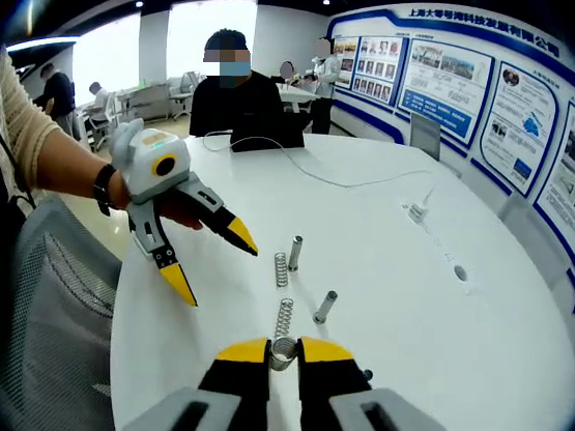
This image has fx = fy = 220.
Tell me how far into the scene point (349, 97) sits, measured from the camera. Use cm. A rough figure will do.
~333 cm
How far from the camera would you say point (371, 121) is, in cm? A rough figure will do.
~294 cm
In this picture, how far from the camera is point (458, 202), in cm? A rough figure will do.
~58 cm
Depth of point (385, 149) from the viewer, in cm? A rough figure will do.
~82 cm
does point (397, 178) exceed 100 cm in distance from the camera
no
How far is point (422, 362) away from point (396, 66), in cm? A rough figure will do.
~322 cm
